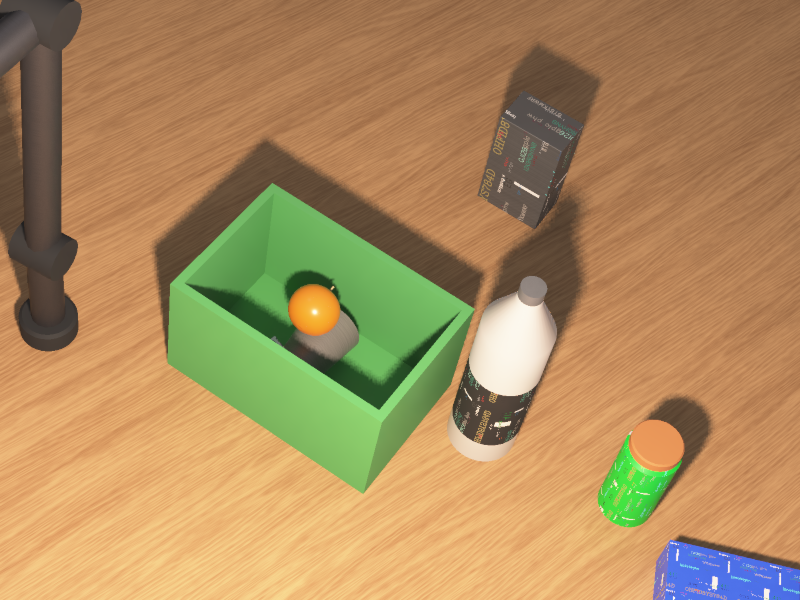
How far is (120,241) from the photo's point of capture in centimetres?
200.6

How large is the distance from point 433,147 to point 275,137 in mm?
226

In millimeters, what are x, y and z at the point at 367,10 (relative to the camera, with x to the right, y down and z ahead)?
(-50, -442, 2324)

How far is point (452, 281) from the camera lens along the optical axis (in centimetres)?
204.6

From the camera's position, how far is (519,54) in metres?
2.316

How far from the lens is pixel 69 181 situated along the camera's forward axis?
2.052m

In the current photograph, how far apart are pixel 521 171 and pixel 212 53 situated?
50.7 cm

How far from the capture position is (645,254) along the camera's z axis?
212.2 centimetres

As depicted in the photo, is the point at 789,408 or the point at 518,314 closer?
the point at 518,314

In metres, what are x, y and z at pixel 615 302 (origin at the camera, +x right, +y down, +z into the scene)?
(0.293, 0.003, 2.065)

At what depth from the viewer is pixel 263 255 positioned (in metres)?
1.964

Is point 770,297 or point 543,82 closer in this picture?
point 770,297

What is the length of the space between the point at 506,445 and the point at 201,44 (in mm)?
784

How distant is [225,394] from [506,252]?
1.502 feet

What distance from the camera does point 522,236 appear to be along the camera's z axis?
2.109 meters

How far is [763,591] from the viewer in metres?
1.772

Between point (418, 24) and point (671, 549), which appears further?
point (418, 24)
